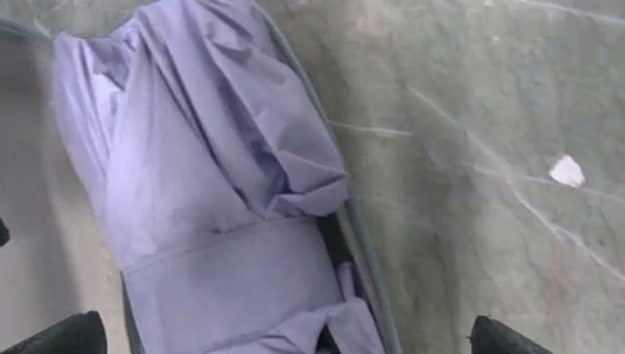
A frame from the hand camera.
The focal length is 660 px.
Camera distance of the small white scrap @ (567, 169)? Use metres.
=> 0.21 m
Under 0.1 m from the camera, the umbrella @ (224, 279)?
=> No
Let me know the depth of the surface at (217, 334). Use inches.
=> 7 in
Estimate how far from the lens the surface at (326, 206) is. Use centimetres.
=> 19 cm
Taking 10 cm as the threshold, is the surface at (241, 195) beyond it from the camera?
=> Yes
